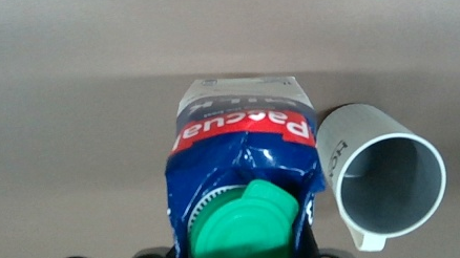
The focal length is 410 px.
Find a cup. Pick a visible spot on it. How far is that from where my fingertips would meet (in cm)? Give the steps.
Where the fingertips would meet: at (252, 247), depth ≈ 16.4 cm
Cup: at (383, 172), depth ≈ 37.8 cm
Forward = object depth - fingertip depth = 37.8 - 16.4 = 21.4 cm
Right of the fingertips ≈ 10.8 cm
Down from the fingertips ≈ 1.1 cm
Straight-line distance = √(forward² + right² + down²) = √(21.4² + 10.8² + 1.1²) = 24.0 cm
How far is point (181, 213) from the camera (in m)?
0.120
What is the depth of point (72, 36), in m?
0.339
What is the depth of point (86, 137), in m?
0.360
